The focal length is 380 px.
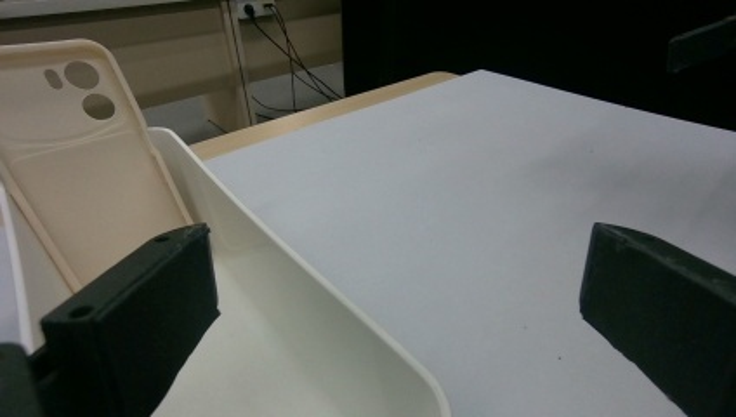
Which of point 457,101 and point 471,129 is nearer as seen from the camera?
point 471,129

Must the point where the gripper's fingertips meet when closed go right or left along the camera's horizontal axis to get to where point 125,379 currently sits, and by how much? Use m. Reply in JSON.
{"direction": "left", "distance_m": 0.049}

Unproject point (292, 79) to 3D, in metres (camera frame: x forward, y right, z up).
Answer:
(1.792, -0.358, 0.617)

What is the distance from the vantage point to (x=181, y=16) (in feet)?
4.425

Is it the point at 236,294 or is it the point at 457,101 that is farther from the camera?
the point at 457,101

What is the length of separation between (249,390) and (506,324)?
164 millimetres

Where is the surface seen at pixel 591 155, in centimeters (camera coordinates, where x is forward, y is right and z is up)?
(42.8, 25.5, 6.1)

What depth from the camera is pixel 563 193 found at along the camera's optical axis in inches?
14.59

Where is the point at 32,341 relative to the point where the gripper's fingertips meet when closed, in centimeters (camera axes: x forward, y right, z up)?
(1.0, -12.1, -3.7)

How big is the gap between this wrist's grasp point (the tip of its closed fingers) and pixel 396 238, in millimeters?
206

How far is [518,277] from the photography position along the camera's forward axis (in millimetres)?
282

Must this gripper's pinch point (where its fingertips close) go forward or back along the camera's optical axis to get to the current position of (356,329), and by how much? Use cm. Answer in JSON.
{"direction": "forward", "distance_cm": 2.6}

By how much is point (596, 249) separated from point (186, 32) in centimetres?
162.7

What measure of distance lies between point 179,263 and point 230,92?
179.4 cm

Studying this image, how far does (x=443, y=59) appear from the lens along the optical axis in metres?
1.340

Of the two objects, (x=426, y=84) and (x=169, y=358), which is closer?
(x=169, y=358)

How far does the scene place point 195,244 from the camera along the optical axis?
81mm

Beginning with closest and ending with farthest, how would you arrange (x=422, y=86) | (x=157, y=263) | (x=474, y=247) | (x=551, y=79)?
(x=157, y=263) → (x=474, y=247) → (x=422, y=86) → (x=551, y=79)

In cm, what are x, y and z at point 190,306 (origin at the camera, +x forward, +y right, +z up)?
(7.8, -3.7, -2.0)

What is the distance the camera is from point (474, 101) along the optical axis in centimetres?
56.6

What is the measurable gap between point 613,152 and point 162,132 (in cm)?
46.3

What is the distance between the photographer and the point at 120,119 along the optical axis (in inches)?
9.92

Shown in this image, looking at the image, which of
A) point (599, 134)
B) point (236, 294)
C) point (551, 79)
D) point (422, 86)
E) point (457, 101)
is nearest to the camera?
point (236, 294)

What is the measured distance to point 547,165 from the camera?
41.2cm

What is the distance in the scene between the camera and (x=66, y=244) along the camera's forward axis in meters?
0.229

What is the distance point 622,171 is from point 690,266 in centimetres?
40.1

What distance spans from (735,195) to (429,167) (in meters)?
0.295
